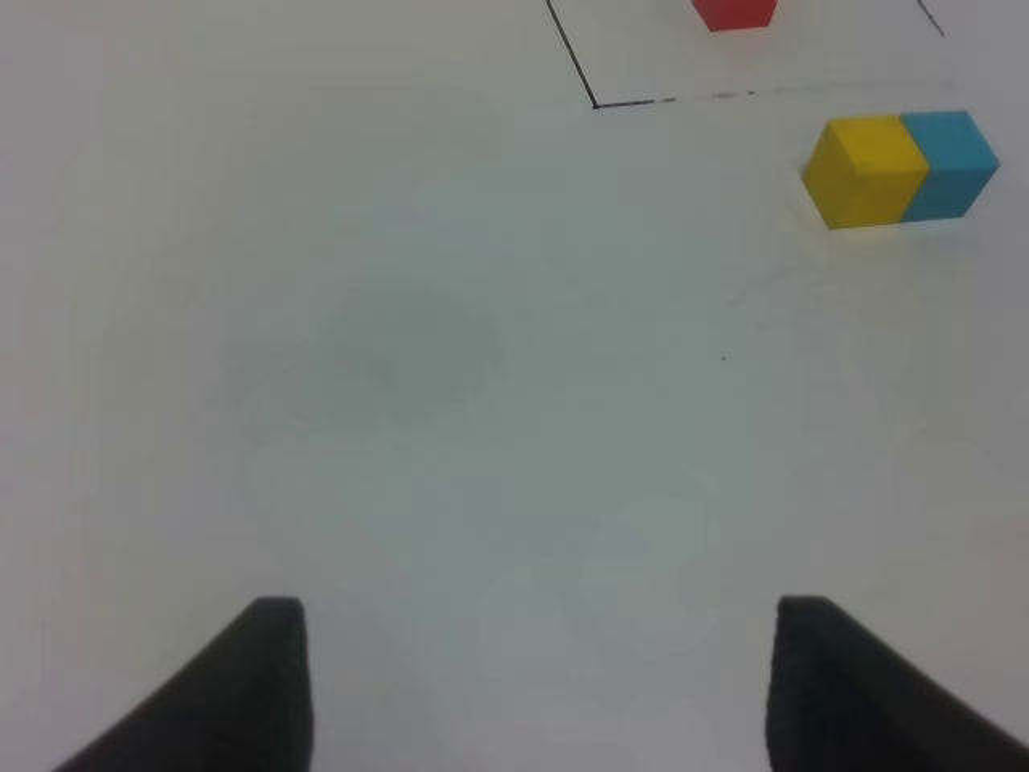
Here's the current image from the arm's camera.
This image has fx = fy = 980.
* **the yellow block @ (865, 169) span across:** 5.9 cm
* **distance from the yellow block @ (865, 169) to the blue block @ (954, 161):** 4.5 cm
